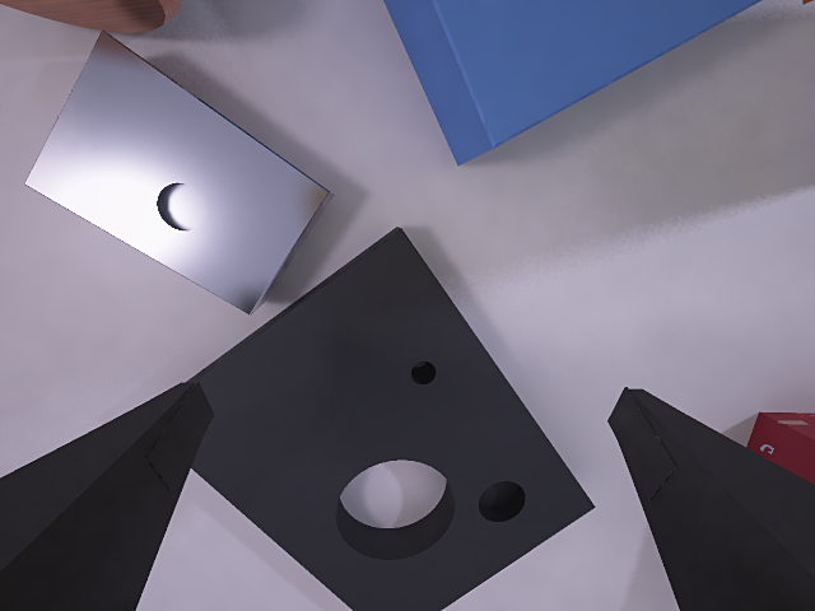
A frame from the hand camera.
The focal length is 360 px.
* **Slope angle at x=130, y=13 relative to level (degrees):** 90
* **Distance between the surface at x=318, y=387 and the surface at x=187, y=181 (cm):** 8.2
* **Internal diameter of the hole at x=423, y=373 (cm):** 1.0
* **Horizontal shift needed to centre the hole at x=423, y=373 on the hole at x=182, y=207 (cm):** 10.0
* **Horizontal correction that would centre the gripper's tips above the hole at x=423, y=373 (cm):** 1.9
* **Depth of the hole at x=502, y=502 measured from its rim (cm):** 0.9
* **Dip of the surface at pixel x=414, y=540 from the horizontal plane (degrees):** 90
